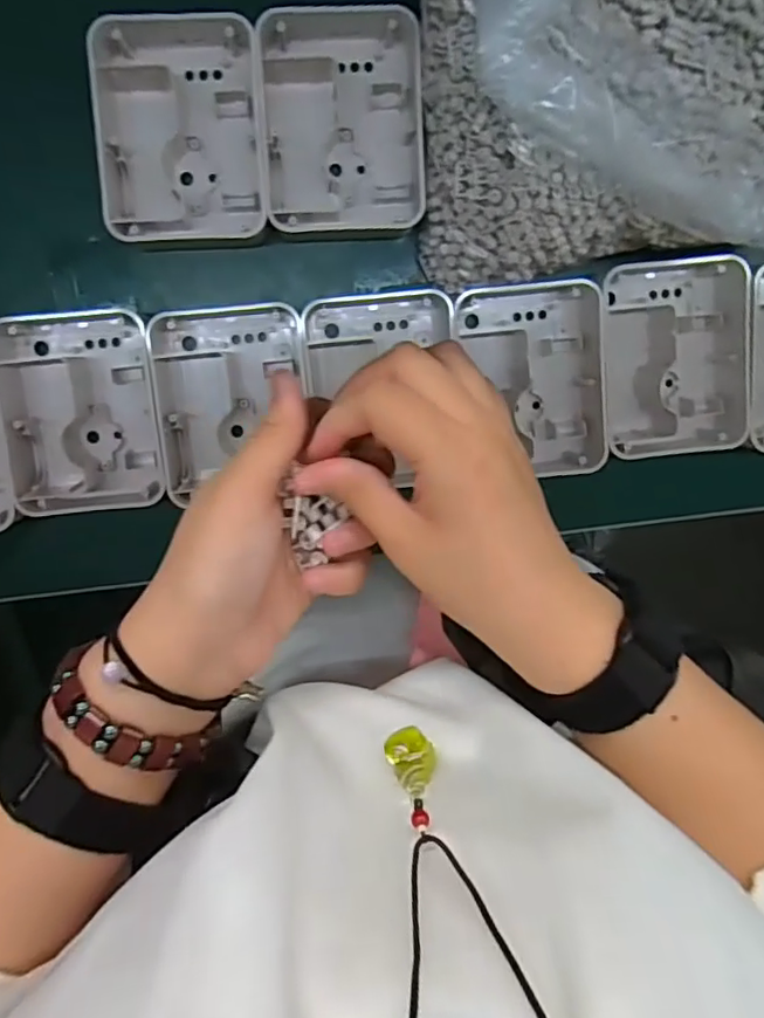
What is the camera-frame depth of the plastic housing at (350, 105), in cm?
41.6
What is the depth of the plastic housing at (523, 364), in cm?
45.3
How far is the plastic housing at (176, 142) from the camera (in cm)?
41.4
